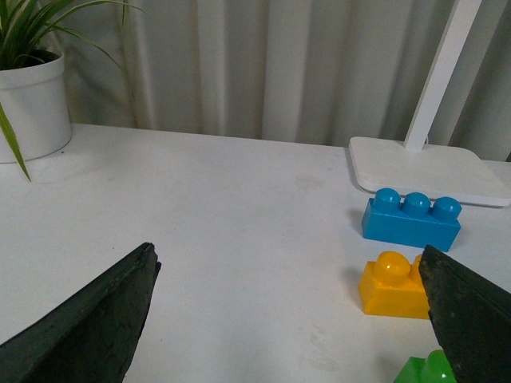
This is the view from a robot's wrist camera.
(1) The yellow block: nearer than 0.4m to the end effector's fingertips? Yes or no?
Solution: Yes.
